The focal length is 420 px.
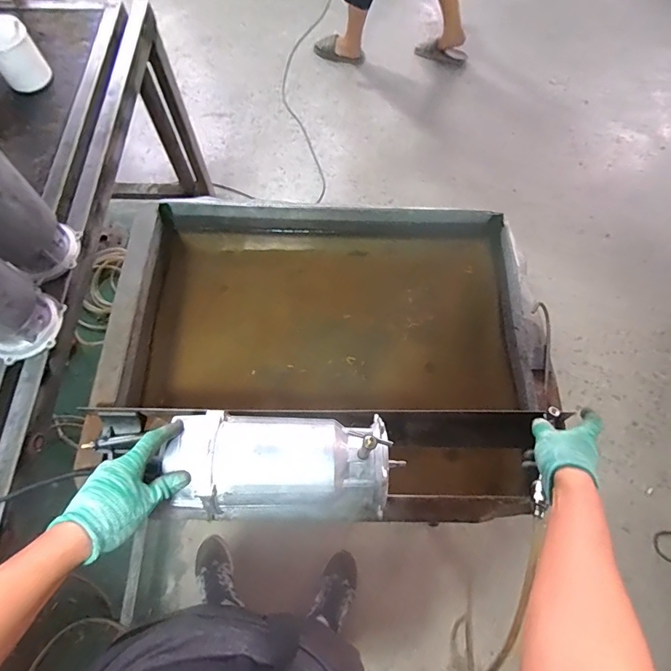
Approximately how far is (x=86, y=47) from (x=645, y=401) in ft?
6.74

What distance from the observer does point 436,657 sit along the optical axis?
1206 millimetres

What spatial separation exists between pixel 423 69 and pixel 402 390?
6.792 ft

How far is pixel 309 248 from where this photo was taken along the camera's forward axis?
94.7cm

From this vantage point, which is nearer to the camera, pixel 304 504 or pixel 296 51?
pixel 304 504

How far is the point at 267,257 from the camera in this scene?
37.05 inches

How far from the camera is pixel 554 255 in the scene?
1.75 m

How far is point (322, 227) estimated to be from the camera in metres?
0.92

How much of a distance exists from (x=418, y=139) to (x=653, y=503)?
1820 mm

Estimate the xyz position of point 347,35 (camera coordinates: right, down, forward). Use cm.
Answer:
(6.5, -154.5, 222.6)

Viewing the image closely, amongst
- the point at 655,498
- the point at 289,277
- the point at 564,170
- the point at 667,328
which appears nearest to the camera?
the point at 289,277

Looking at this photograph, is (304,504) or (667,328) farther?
(667,328)

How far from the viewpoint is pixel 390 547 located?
1335 mm

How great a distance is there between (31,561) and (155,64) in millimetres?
1262

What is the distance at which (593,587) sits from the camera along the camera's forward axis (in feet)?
1.23

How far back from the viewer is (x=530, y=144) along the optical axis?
2.11m

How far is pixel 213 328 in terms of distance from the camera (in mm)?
899

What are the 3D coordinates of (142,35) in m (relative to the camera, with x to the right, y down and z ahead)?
(-0.471, -0.732, 1.063)

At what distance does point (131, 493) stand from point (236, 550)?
100.9 centimetres

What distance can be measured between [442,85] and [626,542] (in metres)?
2.22

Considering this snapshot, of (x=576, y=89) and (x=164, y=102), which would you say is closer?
(x=164, y=102)

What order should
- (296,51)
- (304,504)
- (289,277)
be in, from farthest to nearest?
1. (296,51)
2. (289,277)
3. (304,504)

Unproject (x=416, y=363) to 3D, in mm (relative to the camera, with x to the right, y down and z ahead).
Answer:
(176, 63, 906)
